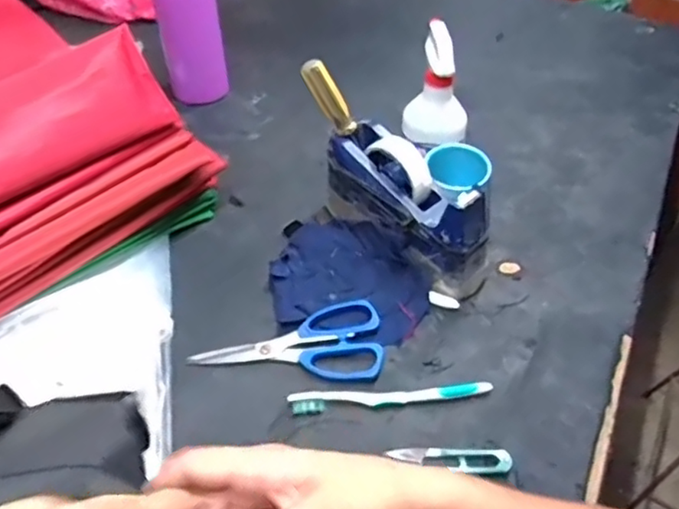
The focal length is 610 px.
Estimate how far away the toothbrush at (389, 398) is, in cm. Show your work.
Edges: (288, 402), (491, 389)
Physical size parallel to the image plane ~ 18.2 cm
Size in the image = sqrt((491 - 288)**2 + (402 - 389)**2) = 203 px
Depth = focal length * physical size / size in the image = 610 * 18.2 / 203 = 54.7 cm
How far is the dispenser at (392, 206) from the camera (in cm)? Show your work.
Edges: (328, 161), (487, 250)
Physical size parallel to the image plane ~ 19.6 cm
Size in the image = sqrt((487 - 328)**2 + (250 - 161)**2) = 182 px
Depth = focal length * physical size / size in the image = 610 * 19.6 / 182 = 65.7 cm
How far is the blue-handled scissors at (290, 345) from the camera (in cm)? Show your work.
Edges: (187, 358), (383, 357)
Physical size parallel to the image plane ~ 18.7 cm
Size in the image = sqrt((383 - 187)**2 + (358 - 357)**2) = 196 px
Depth = focal length * physical size / size in the image = 610 * 18.7 / 196 = 58.2 cm
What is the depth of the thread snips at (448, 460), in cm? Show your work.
Edges: (385, 456), (512, 459)
Physical size parallel to the image plane ~ 10.6 cm
Size in the image = sqrt((512 - 385)**2 + (459 - 456)**2) = 127 px
Depth = focal length * physical size / size in the image = 610 * 10.6 / 127 = 50.9 cm
